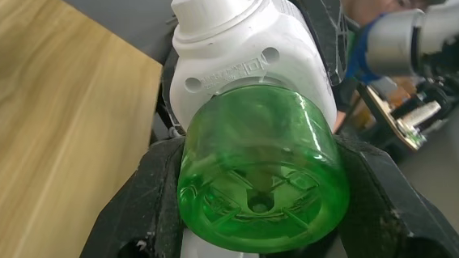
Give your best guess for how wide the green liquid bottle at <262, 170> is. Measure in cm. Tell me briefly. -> It measures about 3.8cm.
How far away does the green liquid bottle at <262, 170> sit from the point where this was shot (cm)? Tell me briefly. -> 7.1cm.
